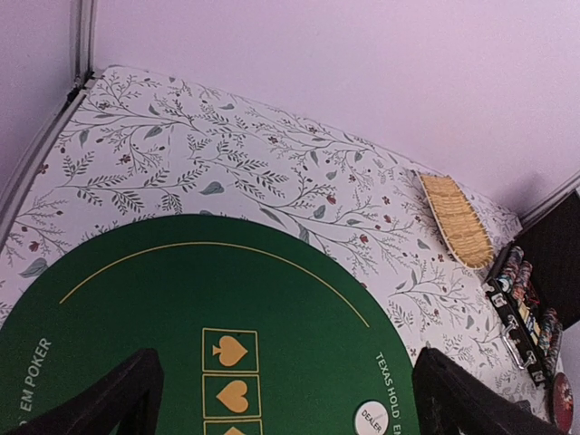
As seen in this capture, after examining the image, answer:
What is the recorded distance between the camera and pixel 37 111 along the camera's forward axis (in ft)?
1.043

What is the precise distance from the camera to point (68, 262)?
248 mm

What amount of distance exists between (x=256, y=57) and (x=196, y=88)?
109mm

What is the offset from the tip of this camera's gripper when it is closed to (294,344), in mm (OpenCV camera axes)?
(7, 86, 211)

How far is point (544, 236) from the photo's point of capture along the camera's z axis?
0.553 m

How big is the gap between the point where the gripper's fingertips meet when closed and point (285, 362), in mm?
221

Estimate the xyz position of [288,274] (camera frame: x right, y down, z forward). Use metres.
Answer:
(0.002, 0.070, 0.350)

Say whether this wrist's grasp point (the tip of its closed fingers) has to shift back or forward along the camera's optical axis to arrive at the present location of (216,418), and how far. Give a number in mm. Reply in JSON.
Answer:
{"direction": "forward", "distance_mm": 139}

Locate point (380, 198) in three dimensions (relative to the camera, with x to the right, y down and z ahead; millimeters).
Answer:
(155, -25, 499)

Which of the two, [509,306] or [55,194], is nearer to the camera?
[55,194]

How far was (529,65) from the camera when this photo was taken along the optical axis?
0.407 m

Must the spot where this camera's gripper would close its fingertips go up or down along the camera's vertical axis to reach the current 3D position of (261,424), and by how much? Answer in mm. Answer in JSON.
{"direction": "down", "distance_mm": 148}

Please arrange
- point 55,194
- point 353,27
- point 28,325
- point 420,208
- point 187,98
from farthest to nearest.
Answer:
point 420,208 → point 187,98 → point 353,27 → point 55,194 → point 28,325

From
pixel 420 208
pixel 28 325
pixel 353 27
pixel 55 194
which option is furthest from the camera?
pixel 420 208

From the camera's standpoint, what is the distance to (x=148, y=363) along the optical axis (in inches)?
3.34

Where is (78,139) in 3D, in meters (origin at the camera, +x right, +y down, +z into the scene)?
(-0.264, -0.094, 0.322)

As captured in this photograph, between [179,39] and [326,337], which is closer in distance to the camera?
[326,337]

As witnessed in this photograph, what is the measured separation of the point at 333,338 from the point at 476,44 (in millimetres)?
502

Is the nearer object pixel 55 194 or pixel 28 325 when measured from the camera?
pixel 28 325

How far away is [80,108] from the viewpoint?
34.5 cm

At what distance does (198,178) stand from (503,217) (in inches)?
31.19

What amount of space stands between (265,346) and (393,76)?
450 mm

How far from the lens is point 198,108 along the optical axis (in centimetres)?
43.6

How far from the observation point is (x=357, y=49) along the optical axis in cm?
42.6

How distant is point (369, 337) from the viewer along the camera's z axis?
34.6cm

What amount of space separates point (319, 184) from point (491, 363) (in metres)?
0.433

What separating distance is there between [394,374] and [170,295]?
27.8 cm
